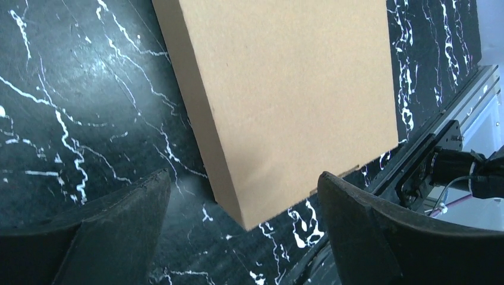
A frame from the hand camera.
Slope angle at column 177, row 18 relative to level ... 87°
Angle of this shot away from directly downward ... 32°
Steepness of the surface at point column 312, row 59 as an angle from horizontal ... 2°
